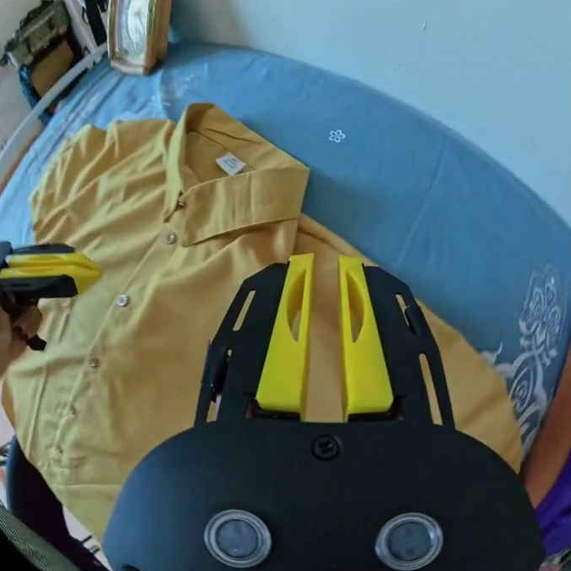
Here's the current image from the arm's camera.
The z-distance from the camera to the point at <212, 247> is 29 cm.
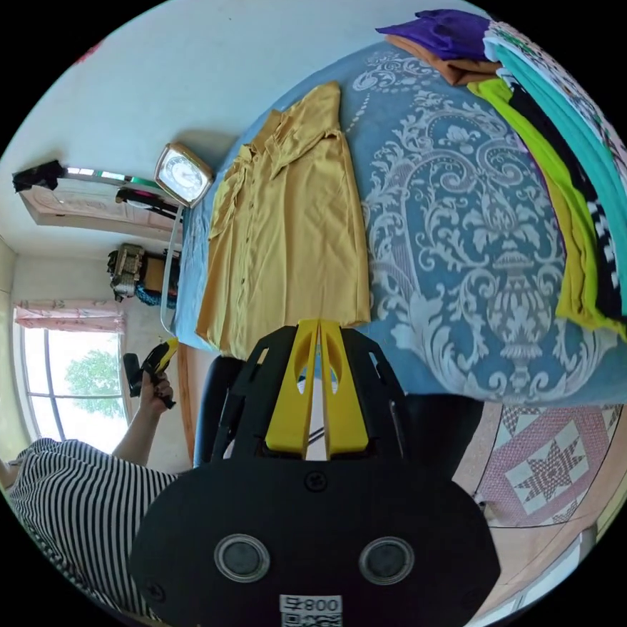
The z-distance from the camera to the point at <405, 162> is 23 cm.
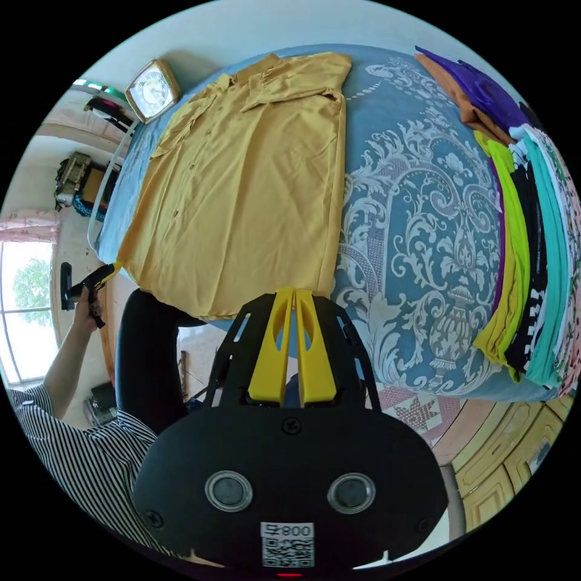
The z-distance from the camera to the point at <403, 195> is 17 cm.
